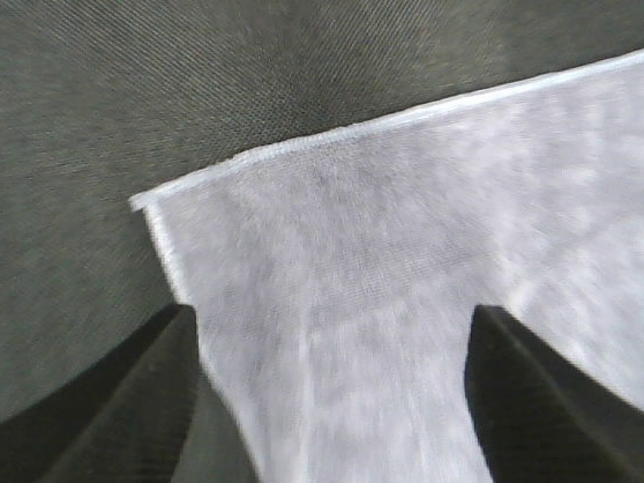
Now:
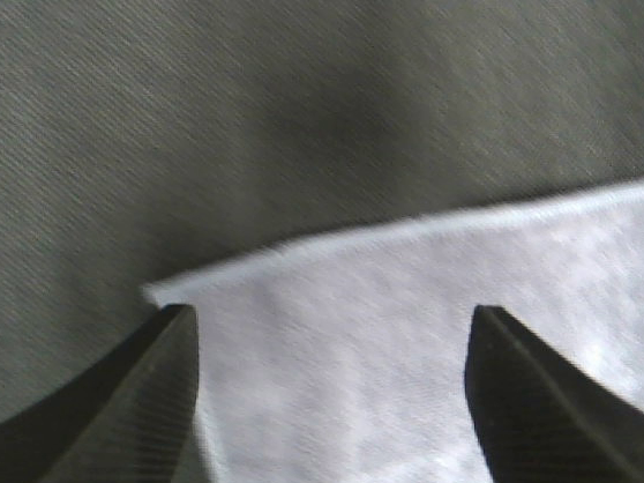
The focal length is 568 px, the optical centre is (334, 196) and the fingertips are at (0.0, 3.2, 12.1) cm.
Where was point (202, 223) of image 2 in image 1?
[171, 145]
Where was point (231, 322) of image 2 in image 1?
[198, 217]
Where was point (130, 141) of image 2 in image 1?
[108, 85]
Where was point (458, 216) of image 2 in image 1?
[377, 119]
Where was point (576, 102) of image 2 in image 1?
[470, 21]
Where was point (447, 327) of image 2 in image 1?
[375, 207]
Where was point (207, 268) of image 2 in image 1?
[177, 179]
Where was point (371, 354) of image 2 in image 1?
[313, 233]
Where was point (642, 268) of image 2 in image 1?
[540, 147]
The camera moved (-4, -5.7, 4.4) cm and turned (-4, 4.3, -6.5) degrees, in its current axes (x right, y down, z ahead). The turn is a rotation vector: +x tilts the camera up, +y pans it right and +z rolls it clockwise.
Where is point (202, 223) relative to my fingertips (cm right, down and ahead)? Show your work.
Match in image 1: (171, 145)
Lens distortion: small
Without the rotation = (171, 145) rotated by (4, -4.3, 6.5) degrees = (131, 82)
Disparity in y = 82 - 223 = -141 px
Pixels from centre = 82 - 196 = -114 px
Depth = (focal length * move down - pixels from centre * move ahead) / disparity = (568 * (-5.7) - (-114) * 4.4) / (-141) = (-3237.6 - (-501.6)) / (-141) = -2736 / (-141) = 19.4 cm
Right of the camera = (x - centre x) * depth / focal length = (202 - 334) * 19.4 / 568 = -4.5 cm
Down from the camera = (y - centre y) * depth / focal length = (223 - 196) * 19.4 / 568 = 0.9 cm
From the fingertips = (right, down, depth) - fingertips = (-4.5, 0.9, 19.4) - (0.0, 3.2, 12.1) = (-4.5, -2.3, 7.3) cm
Is that point where the fingertips would close? no
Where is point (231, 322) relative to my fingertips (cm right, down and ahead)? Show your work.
Match in image 1: (198, 217)
Lens distortion: small
Without the rotation = (198, 217) rotated by (4, -4.3, 6.5) degrees = (153, 159)
Disparity in y = 159 - 322 = -163 px
Pixels from centre = 159 - 196 = -37 px
Depth = (focal length * move down - pixels from centre * move ahead) / disparity = (568 * (-5.7) - (-37) * 4.4) / (-163) = (-3237.6 - (-162.8)) / (-163) = -3074.8 / (-163) = 18.9 cm
Right of the camera = (x - centre x) * depth / focal length = (231 - 334) * 18.9 / 568 = -3.4 cm
Down from the camera = (y - centre y) * depth / focal length = (322 - 196) * 18.9 / 568 = 4.2 cm
From the fingertips = (right, down, depth) - fingertips = (-3.4, 4.2, 18.9) - (0.0, 3.2, 12.1) = (-3.4, 1.0, 6.8) cm
Is that point where the fingertips would close? no
